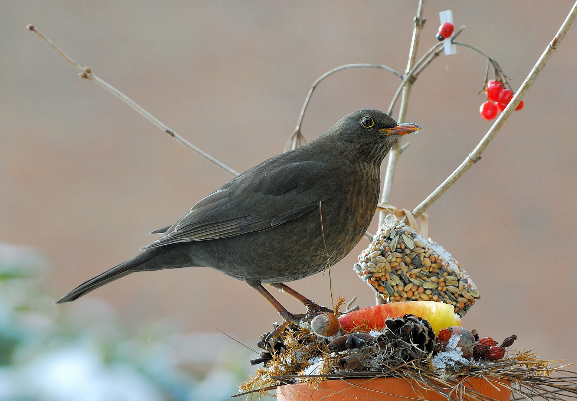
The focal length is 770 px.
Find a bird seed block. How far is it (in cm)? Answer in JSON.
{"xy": [414, 269], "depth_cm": 48.5}
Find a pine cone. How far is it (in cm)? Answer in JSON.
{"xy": [408, 337], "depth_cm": 40.1}
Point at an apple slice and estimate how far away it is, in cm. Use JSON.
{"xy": [399, 310], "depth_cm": 45.2}
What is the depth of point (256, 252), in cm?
49.9
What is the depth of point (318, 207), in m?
0.494
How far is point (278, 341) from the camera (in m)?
0.455
